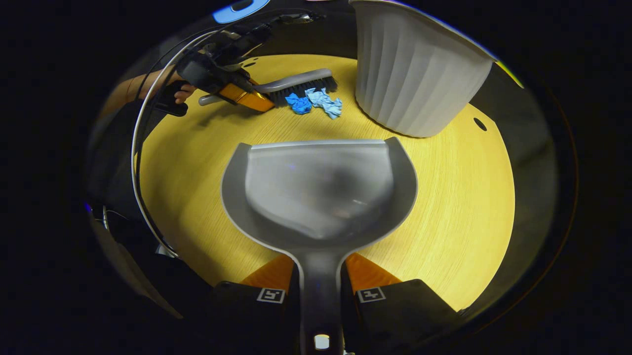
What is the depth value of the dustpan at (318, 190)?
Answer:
185 mm.
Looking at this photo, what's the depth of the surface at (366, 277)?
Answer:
85 mm.
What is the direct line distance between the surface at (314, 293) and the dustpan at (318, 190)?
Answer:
128 mm.
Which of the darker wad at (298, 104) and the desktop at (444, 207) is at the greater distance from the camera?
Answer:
The darker wad.
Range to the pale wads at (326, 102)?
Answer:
258 mm.
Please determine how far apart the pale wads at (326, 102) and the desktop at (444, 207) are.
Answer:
285 mm.
